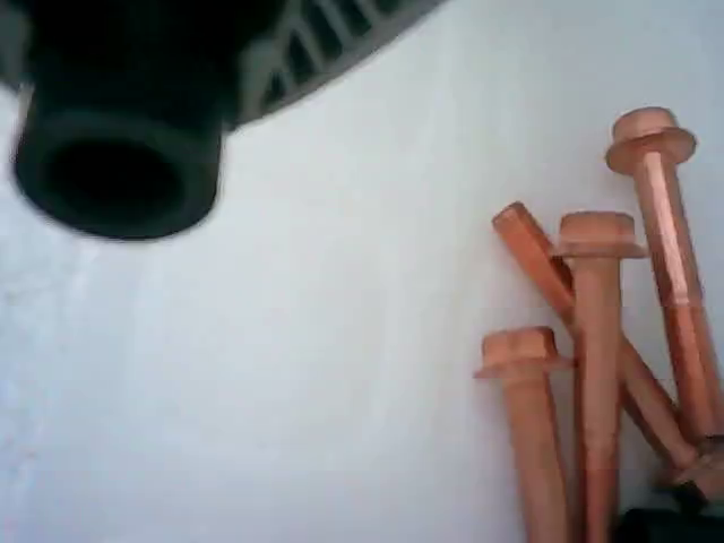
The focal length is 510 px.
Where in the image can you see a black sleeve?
[112,157]

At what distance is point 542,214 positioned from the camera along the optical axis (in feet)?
0.761
